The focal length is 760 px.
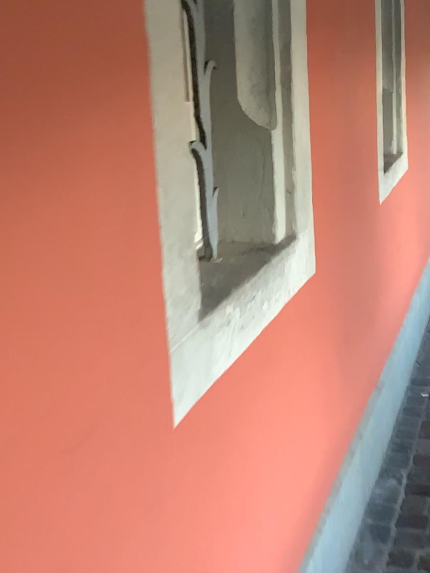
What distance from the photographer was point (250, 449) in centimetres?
148

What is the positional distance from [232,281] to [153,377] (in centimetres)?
43

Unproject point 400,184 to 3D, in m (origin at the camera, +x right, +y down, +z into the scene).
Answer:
(0.83, -0.46, 3.37)

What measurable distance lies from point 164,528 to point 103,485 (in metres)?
0.21

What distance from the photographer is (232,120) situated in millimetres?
1649

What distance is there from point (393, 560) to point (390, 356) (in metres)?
1.03

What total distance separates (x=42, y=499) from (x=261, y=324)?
0.81 metres

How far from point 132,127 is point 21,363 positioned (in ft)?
1.12

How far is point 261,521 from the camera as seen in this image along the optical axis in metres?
1.54

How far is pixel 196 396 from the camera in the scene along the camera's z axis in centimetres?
121

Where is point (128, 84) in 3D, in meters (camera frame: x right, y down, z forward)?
(-0.10, -0.25, 0.92)

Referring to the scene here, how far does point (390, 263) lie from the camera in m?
3.03

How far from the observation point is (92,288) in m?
0.88

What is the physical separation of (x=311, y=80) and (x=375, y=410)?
53.9 inches

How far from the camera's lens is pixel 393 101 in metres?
3.29

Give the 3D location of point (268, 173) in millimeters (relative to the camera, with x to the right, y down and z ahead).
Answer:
(117, -247, 1655)

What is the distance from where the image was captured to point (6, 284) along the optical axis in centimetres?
72

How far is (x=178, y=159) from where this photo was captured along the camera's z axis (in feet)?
3.48
